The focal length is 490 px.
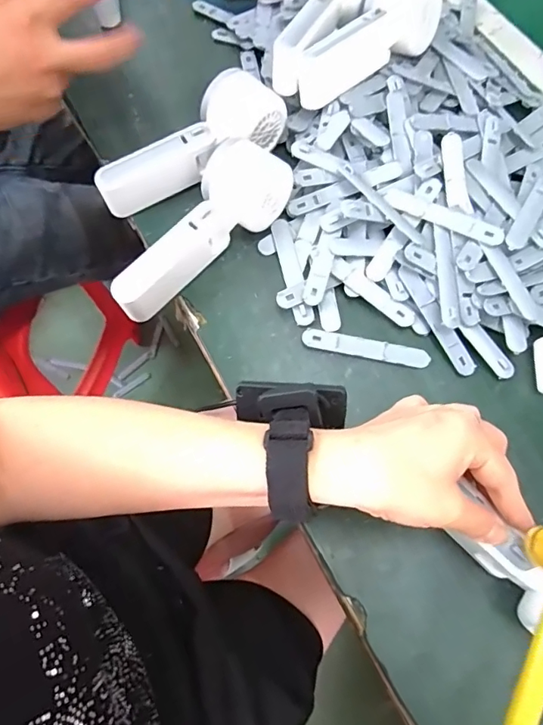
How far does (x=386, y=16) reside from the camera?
0.418m

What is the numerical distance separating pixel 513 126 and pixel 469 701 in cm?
44.3

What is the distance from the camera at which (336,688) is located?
93.3 cm

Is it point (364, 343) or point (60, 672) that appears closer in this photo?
point (60, 672)

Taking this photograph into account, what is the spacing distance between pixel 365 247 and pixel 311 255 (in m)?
0.044

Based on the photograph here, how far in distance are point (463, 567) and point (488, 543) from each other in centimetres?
5.3

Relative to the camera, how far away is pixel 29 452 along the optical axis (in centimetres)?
27.6

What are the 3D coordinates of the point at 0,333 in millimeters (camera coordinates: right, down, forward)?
(-417, -45, 756)

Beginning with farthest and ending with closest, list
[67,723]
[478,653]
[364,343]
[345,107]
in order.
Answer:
[345,107] → [364,343] → [478,653] → [67,723]

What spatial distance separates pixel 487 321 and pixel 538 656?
228 millimetres

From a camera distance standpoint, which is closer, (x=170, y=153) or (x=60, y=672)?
(x=60, y=672)

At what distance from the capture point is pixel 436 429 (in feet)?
0.843

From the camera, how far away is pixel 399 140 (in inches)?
15.96

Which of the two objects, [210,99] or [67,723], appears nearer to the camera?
[67,723]

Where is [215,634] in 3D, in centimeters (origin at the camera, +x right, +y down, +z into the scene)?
(-5.5, 26.3, 47.6)

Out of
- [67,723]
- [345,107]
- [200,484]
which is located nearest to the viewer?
[67,723]

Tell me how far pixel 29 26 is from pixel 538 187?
412 millimetres

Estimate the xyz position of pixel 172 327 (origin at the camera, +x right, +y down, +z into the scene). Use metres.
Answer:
(-0.250, -0.088, 1.235)

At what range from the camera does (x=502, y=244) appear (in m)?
0.371

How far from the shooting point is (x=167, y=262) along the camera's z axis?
0.355 metres

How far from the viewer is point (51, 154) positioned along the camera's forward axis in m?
0.780

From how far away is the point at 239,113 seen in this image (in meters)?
0.398

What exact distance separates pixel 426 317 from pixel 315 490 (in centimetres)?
18.8
